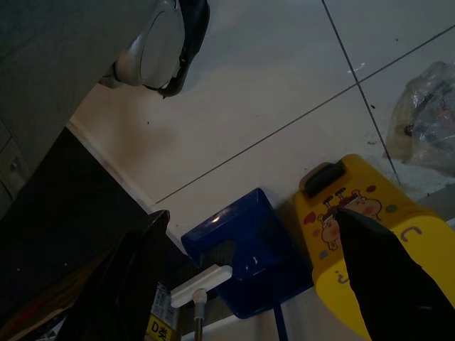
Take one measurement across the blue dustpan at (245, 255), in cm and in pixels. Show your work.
True size ≈ 26.7 cm
Edges: (218, 212), (276, 302)
Apparent size = √((276 - 218)² + (302 - 212)²) = 107 px
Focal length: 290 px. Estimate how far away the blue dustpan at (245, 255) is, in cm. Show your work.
Distance from the camera = focal length × true size / apparent size = 290 × 26.7 / 107 = 72.4 cm
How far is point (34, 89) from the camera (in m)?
0.10
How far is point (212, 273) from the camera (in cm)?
72.1
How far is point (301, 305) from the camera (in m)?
0.70
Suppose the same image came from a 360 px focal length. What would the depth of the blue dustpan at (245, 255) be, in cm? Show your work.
Distance from the camera = focal length × true size / apparent size = 360 × 26.7 / 107 = 89.8 cm
